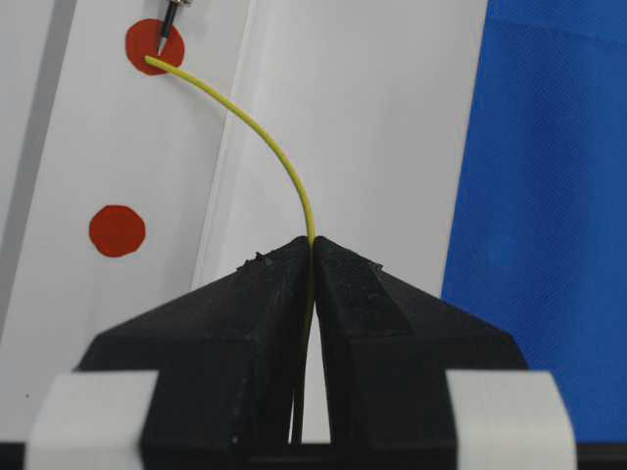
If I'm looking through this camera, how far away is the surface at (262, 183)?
around 21.5 centimetres
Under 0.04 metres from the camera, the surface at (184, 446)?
no
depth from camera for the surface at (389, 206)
around 22.1 centimetres
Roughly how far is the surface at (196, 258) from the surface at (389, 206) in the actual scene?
around 7.2 centimetres
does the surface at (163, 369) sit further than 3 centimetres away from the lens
yes
